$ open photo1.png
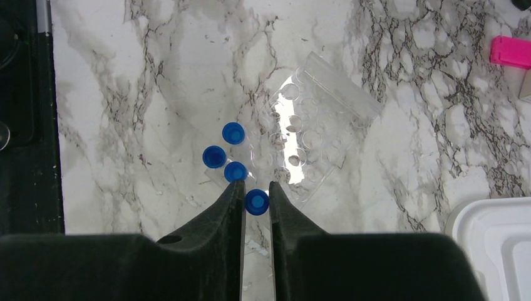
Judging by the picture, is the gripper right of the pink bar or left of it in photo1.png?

left

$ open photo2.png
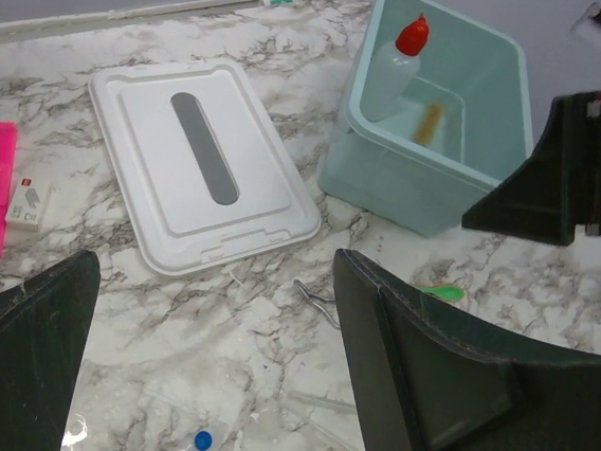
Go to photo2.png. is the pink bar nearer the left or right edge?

left

